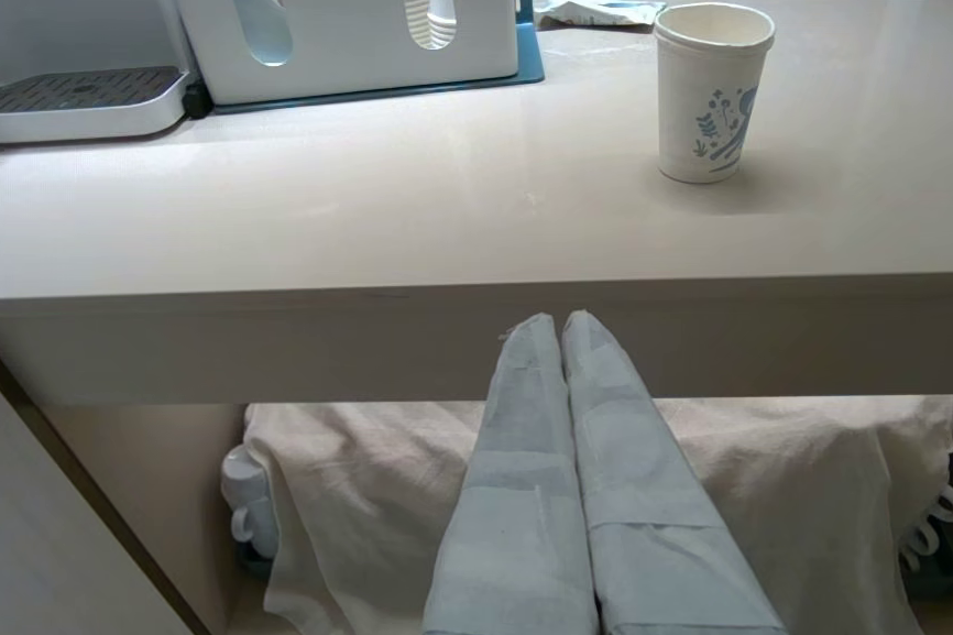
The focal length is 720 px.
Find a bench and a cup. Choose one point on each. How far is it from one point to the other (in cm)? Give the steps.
Bench: at (233, 214), depth ≈ 49.9 cm
Cup: at (710, 90), depth ≈ 42.7 cm
Gap across the image ≈ 31.7 cm
Depth gap = 49.9 − 42.7 = 7.2 cm
Straight-line distance = √(gap across the image² + depth gap²) = √(31.7² + 7.2²) = 32.5 cm
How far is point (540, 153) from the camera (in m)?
0.527
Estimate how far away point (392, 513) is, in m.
0.766
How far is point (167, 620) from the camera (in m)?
0.726
